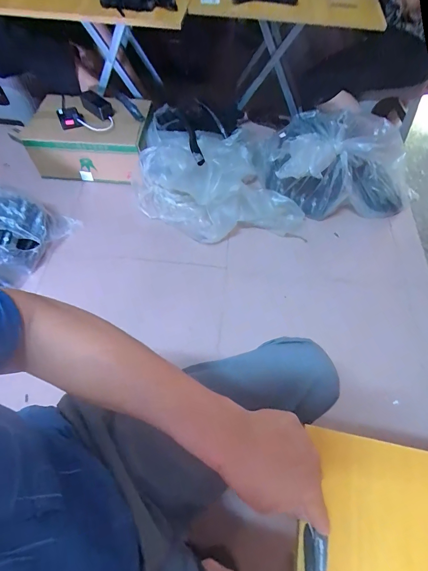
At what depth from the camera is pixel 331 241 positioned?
113.1cm

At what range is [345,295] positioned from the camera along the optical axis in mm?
1119

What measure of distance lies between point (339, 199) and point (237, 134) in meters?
0.427

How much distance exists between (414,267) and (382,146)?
0.422 metres

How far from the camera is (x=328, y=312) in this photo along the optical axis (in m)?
1.139

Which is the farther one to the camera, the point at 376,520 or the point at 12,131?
the point at 12,131

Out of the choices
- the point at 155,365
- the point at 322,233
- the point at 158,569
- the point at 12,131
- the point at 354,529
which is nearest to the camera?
the point at 155,365

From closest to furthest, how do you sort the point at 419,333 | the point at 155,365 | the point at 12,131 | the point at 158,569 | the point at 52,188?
the point at 155,365, the point at 158,569, the point at 419,333, the point at 52,188, the point at 12,131

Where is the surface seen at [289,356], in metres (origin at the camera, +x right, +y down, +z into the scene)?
(0.113, 0.106, 0.480)

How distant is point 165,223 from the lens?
116.6 centimetres

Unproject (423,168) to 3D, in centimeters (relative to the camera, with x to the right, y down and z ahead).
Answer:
(89.6, -50.1, 137.8)

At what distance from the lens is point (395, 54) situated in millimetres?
1144

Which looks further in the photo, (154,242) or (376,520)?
(154,242)

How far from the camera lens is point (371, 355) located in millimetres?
1077

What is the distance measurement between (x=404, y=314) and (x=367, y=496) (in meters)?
0.830

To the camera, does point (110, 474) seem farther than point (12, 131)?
No

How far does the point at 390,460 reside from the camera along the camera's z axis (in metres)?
0.371

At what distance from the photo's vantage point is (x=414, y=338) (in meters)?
1.021

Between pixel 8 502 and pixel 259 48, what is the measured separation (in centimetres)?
165.2

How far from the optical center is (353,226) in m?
1.184

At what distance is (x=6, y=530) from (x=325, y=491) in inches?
12.27

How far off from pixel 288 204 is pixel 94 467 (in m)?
1.052

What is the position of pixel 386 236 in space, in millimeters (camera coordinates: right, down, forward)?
(637, -182, 1189)
